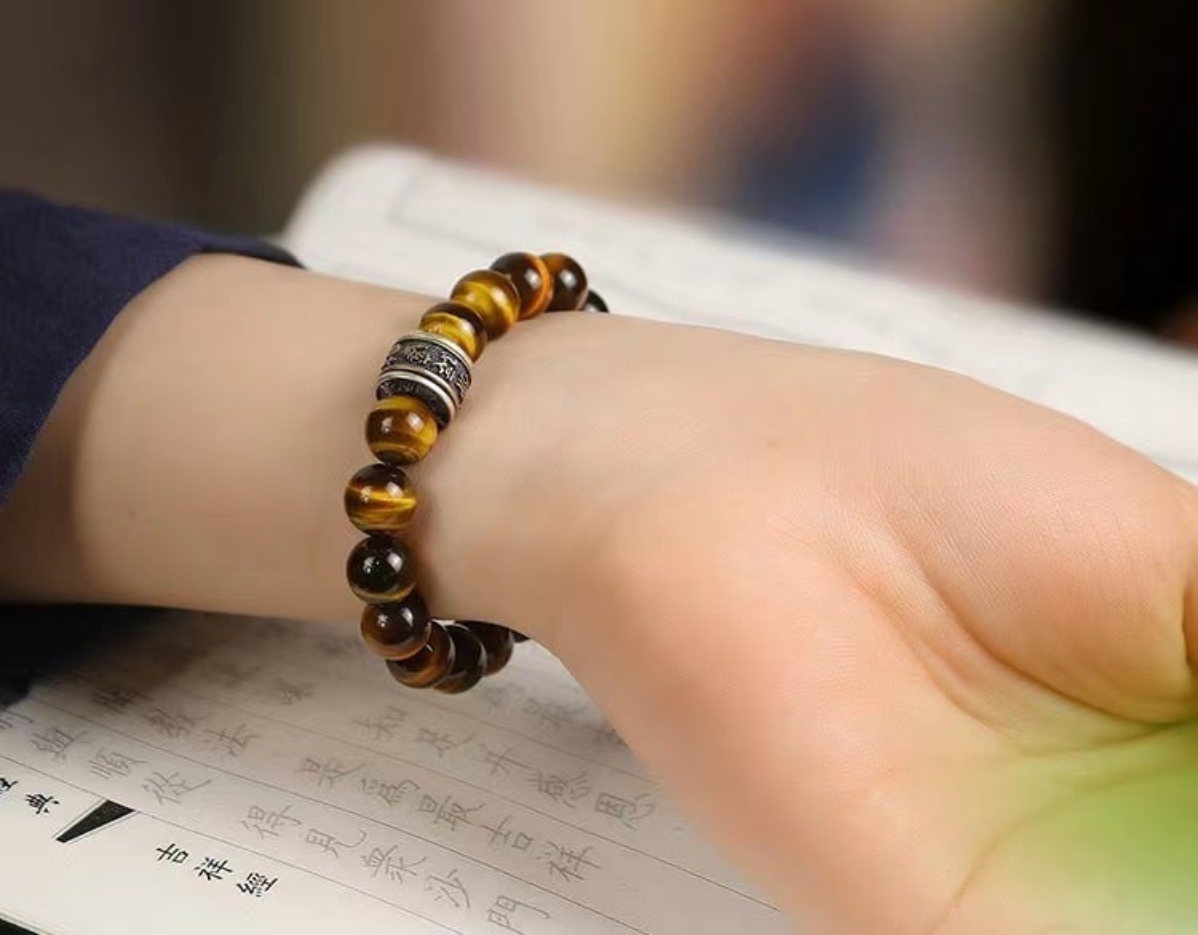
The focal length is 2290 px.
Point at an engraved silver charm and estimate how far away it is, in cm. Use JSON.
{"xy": [427, 373], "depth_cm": 35.4}
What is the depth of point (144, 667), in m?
0.39
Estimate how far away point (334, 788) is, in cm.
36.1
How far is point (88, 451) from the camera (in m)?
0.38
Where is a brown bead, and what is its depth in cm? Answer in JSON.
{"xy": [396, 627], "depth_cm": 35.3}
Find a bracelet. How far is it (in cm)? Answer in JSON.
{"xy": [412, 435], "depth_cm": 34.9}
